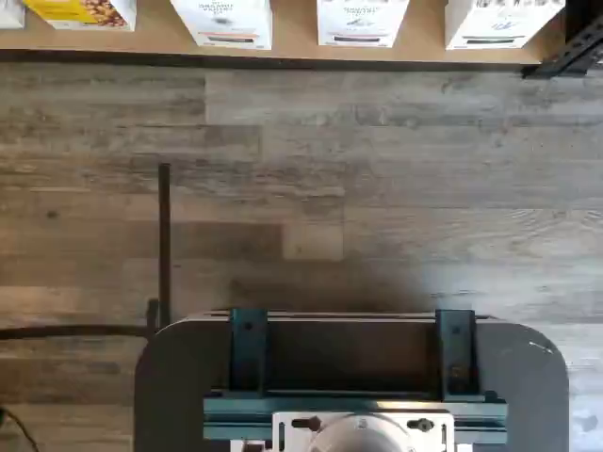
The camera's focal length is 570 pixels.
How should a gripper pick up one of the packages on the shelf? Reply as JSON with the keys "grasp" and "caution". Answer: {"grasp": "close gently on two opposite sides of the package", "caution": "avoid squeezing hard enough to crush it or bumping the ones beside it"}
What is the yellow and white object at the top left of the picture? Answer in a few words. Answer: A printed product package
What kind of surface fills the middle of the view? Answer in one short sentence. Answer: It is a floor of grey-brown wood-look planks.
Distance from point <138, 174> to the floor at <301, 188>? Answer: 0.290 metres.
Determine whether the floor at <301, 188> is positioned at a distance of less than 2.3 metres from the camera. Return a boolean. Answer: True
